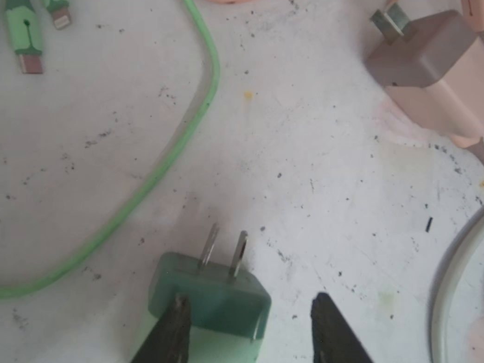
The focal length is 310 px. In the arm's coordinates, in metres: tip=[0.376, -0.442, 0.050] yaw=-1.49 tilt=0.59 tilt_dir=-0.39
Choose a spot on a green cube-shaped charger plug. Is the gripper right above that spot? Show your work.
Green cube-shaped charger plug: pixel (227, 296)
Going straight down, the gripper lands at: (245, 299)
Gap right in the picture ≈ -0.006 m
Gap up in the picture ≈ 0.001 m
Picture right, in the arm's axes = (cos(yaw), sin(yaw)) = (cos(-1.49), sin(-1.49)) = (0.081, -0.997)
Picture up, in the arm's axes = (-sin(yaw), cos(yaw)) = (0.997, 0.081)
Move = gap right × picture right + gap up × picture up = -0.006 × (0.081, -0.997) + 0.001 × (0.997, 0.081) = (0.001, 0.006) m
Goal = tip + move = (0.376, -0.442) + (0.001, 0.006) = (0.377, -0.436) m
Length of the move = √(0.001² + 0.006²) = 0.006 m
Lined up (within 0.02 m)? 0.006 < 0.02, so yes
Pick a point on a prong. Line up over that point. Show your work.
Prong: pixel (243, 236)
Going straight down, the gripper lands at: (245, 299)
Gap right in the picture ≈ 0.006 m
Gap up in the picture ≈ 0.013 m
Picture right, in the arm's axes = (cos(yaw), sin(yaw)) = (cos(-1.49), sin(-1.49)) = (0.081, -0.997)
Picture up, in the arm's axes = (-sin(yaw), cos(yaw)) = (0.997, 0.081)
Move = gap right × picture right + gap up × picture up = 0.006 × (0.081, -0.997) + 0.013 × (0.997, 0.081) = (0.013, -0.005) m
Goal = tip + move = (0.376, -0.442) + (0.013, -0.005) = (0.389, -0.447) m
Length of the move = √(0.013² + (-0.005)²) = 0.014 m
Already lined up (within 0.02 m)? 0.014 < 0.02, so yes
